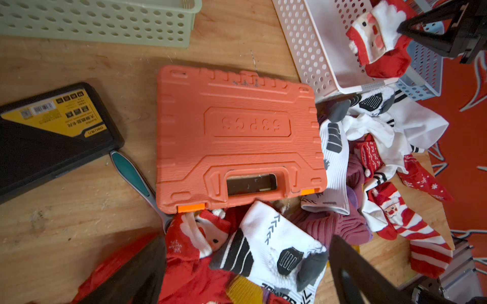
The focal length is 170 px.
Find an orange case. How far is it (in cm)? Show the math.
Position in the image: (237, 124)
Opposite edges: (157, 139), (320, 141)
Size in the image = √((320 − 157)² + (141 − 139)²) = 163 px
Physical size ≈ 25.5 cm
Distance from the camera = focal length × physical size / size in the image = 170 × 25.5 / 163 = 26.6 cm
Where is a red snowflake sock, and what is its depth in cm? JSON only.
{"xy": [418, 179], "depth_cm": 41.6}
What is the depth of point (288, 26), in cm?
37.3
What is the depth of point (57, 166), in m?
0.196
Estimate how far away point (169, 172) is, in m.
0.209
